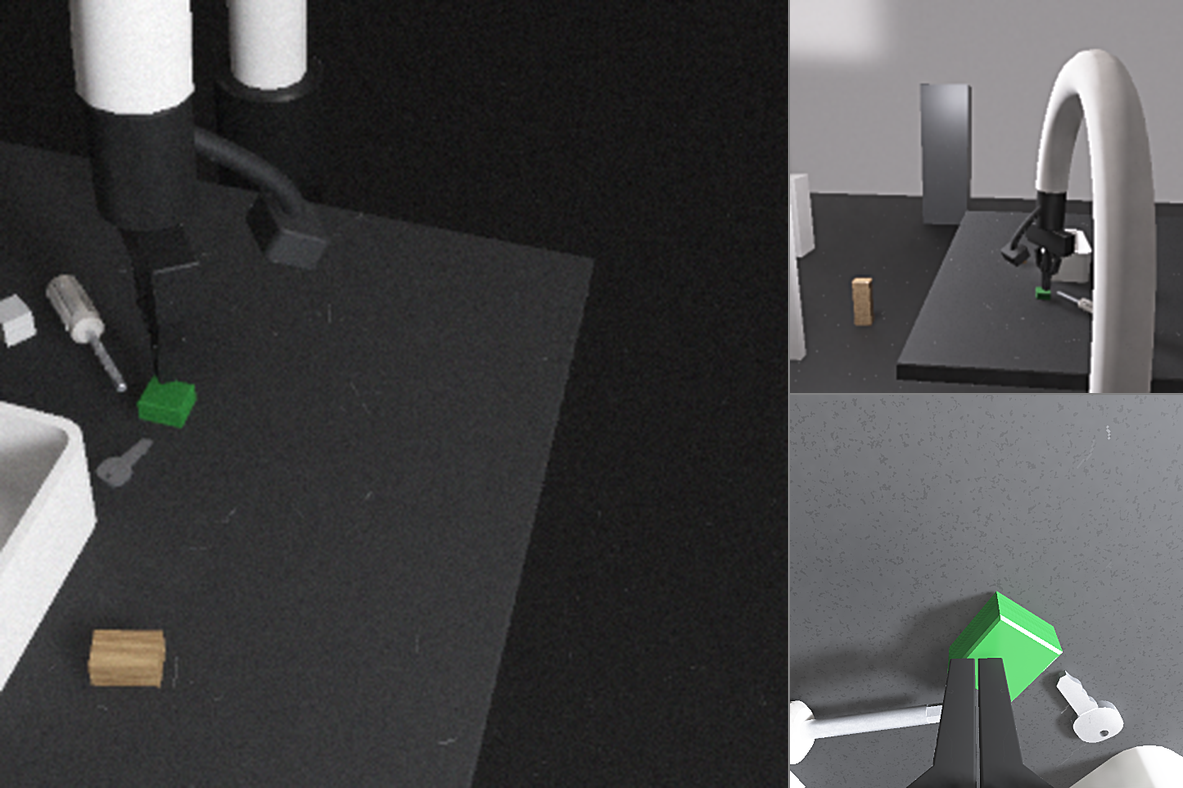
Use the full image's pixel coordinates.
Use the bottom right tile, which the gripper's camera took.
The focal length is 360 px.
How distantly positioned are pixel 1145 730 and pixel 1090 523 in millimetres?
101

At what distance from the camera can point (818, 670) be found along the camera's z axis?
0.134 meters

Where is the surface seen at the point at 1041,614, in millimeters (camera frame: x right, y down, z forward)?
(19, 8, 126)

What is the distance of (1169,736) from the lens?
0.161 meters

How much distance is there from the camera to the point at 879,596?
120 mm

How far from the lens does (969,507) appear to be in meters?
0.107

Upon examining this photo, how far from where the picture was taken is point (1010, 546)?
11.3cm

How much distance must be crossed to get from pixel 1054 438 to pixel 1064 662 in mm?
79

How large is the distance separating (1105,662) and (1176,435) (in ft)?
0.261

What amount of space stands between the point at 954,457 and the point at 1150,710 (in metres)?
0.127

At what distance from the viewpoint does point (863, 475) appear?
0.101 m

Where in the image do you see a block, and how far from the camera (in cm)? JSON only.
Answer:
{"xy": [1009, 642], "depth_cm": 11.1}

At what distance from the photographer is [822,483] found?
101 millimetres

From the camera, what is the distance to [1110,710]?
5.74 inches

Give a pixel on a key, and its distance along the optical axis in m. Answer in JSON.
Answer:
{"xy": [1089, 711], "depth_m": 0.146}

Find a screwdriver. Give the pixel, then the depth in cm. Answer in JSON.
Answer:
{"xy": [794, 731], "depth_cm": 12.6}

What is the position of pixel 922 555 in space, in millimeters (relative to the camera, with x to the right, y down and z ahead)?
(-20, -11, 113)
